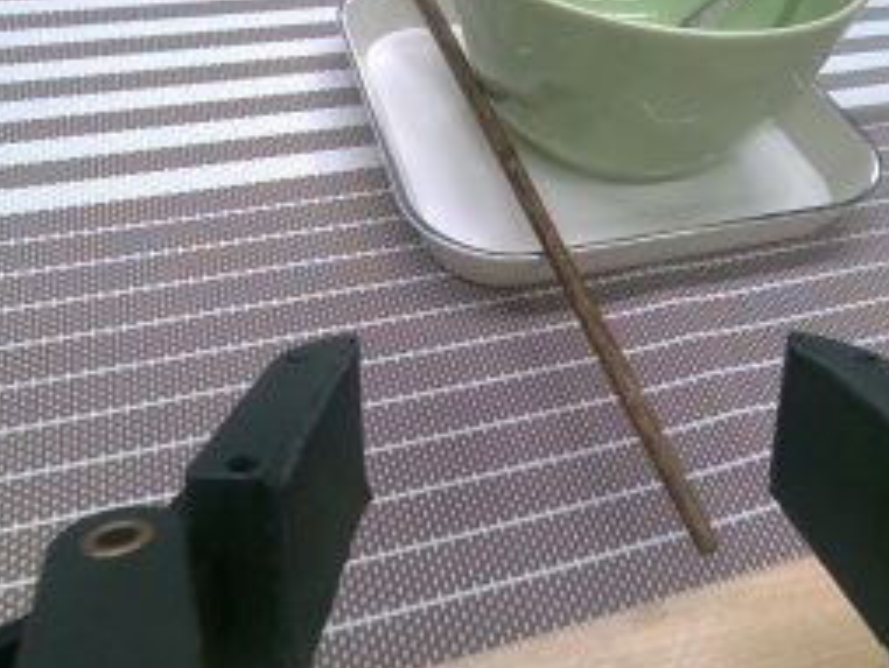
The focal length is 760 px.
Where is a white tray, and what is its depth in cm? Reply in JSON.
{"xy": [803, 166], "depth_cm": 25.5}
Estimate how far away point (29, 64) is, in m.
0.260
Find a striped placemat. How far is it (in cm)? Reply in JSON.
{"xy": [106, 218], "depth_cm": 21.7}
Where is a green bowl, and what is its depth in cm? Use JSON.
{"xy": [631, 92], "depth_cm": 19.6}
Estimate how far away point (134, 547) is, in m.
0.070
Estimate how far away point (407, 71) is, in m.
0.269
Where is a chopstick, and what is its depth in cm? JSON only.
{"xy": [579, 299], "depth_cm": 18.0}
